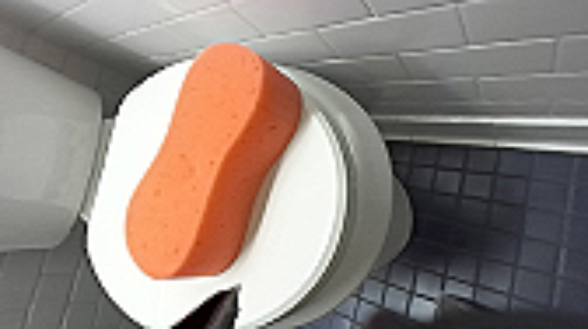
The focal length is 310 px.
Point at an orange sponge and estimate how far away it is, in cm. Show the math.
Location: (232, 131)
Opposite edges: (159, 279), (261, 56)
Apparent size = sqrt((261 - 159)**2 + (279 - 56)**2) = 245 px
Physical size ~ 21.5 cm
Distance = focal length * physical size / apparent size = 310 * 21.5 / 245 = 27.2 cm
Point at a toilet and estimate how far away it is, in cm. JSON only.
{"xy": [330, 225], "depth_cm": 25.7}
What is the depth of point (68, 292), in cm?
77.2
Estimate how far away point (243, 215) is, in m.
0.29
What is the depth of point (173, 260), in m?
0.27
